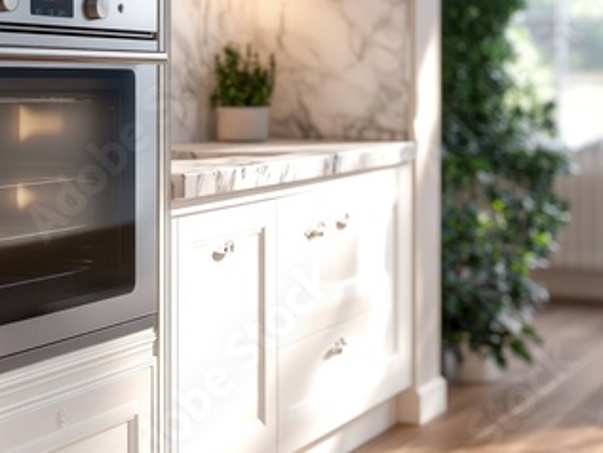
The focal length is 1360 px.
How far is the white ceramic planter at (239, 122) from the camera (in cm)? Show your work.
Edges: (216, 124), (268, 124)
Real span: about 15.6 cm
Span in pixels = 268 - 216 = 52 px
Depth = focal length * real span / span in pixels = 1360 * 15.6 / 52 = 408.0 cm
